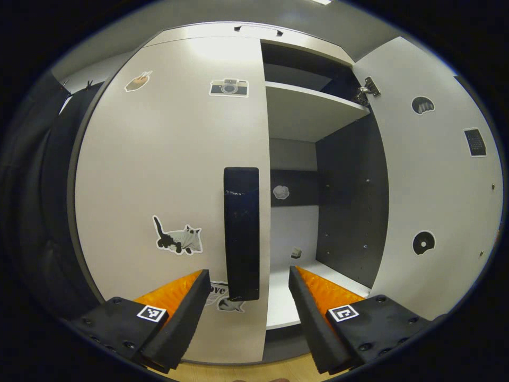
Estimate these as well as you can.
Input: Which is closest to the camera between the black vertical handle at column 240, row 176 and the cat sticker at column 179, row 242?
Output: the black vertical handle
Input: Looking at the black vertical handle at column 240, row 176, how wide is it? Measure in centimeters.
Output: I'd say 2.8 cm.
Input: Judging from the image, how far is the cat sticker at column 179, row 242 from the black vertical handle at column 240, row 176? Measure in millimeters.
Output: About 105 mm apart.
